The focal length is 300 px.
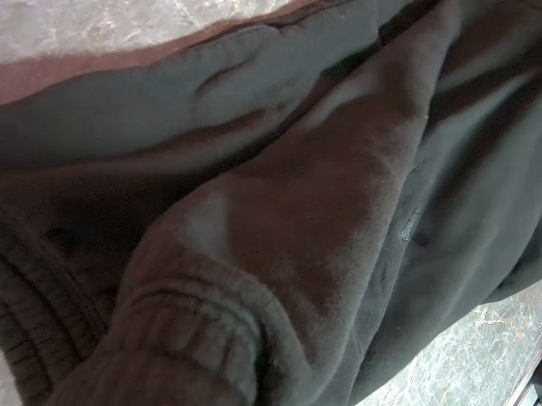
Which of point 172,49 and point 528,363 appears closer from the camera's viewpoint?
point 172,49

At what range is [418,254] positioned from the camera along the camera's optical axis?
24.1 centimetres

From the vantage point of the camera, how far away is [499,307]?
1.192ft

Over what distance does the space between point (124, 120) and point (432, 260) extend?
0.762 ft

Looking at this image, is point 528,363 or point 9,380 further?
point 528,363

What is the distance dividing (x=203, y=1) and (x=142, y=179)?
0.125m

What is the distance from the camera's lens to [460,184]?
237 mm

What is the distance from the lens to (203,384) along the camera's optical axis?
0.076 m

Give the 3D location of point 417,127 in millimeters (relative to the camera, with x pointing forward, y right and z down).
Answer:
(202, 91, -44)

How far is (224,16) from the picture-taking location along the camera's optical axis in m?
0.211

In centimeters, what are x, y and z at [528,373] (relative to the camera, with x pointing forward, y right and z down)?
(38.8, 31.0, 19.5)

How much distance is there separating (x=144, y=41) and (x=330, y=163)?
13.4 centimetres

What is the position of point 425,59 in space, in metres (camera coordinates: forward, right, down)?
(0.239, 0.112, -0.099)

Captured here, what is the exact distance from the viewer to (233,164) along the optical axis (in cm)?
18.6

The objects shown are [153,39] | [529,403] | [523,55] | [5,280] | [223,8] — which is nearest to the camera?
[5,280]

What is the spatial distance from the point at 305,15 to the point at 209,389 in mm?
227

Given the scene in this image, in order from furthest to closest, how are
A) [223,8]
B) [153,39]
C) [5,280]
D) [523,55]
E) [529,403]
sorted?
[529,403] > [523,55] > [223,8] > [153,39] > [5,280]

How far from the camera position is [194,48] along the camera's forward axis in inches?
7.19

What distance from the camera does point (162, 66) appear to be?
17.1 cm

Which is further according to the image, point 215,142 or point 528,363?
point 528,363

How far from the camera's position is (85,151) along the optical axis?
154 millimetres

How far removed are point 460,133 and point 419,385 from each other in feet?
0.716

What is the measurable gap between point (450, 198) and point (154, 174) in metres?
0.210
